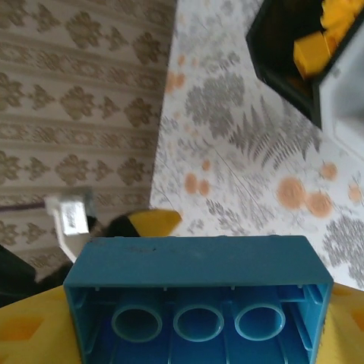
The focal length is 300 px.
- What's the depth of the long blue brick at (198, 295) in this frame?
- around 75 millimeters
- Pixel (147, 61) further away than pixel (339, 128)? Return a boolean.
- true
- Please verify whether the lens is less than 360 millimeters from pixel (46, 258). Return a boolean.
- false
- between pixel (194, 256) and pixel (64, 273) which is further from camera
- pixel (64, 273)
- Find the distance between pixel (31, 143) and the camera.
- around 593 millimeters
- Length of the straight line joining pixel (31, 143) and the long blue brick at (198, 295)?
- around 608 millimeters
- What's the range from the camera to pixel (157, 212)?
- around 372 millimeters
